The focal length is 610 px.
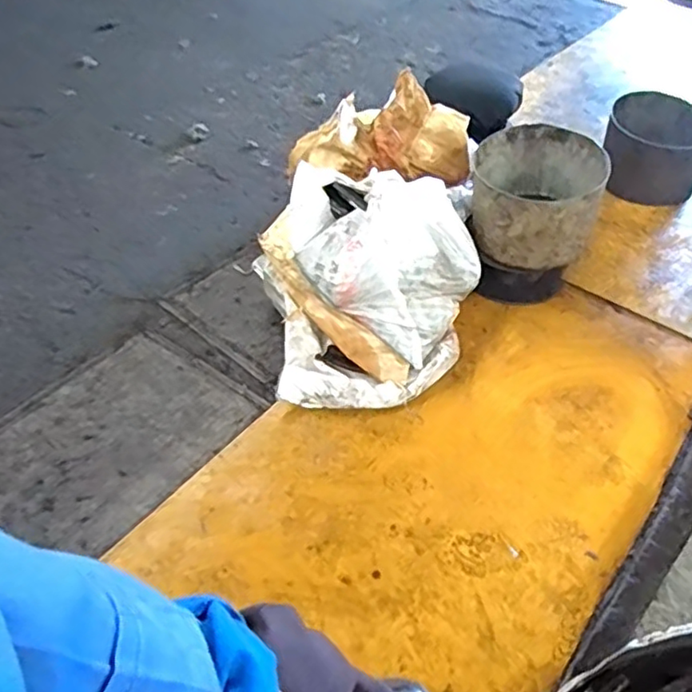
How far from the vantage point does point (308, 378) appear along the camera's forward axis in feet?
4.022

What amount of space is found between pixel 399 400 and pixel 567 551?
0.422 m

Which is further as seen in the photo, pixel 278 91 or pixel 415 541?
pixel 278 91

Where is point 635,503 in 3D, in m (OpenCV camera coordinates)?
(0.522, 0.285, 1.047)

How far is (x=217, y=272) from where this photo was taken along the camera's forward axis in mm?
1522

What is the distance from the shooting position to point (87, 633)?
239 millimetres

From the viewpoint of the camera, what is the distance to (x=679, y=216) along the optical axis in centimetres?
159.0

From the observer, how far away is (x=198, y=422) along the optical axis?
3.994 ft

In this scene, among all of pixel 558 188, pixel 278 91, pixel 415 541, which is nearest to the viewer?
pixel 415 541

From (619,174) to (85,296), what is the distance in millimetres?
1381

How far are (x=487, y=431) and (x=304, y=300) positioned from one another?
1.496ft

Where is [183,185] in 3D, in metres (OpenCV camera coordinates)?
(-0.447, -0.447, 1.768)

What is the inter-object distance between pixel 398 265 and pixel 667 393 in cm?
61.4

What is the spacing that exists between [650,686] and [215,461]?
2.709 feet

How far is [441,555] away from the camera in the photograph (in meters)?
1.008

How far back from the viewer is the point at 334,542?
1032mm

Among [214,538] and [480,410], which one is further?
[480,410]

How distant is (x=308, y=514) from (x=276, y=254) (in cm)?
52.5

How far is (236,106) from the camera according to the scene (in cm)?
210.1

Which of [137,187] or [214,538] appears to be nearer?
[214,538]

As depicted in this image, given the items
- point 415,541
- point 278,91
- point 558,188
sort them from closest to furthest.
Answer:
1. point 415,541
2. point 558,188
3. point 278,91

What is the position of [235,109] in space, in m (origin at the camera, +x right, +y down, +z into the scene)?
(-0.359, -0.783, 2.082)

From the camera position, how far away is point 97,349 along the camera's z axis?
1.343 metres
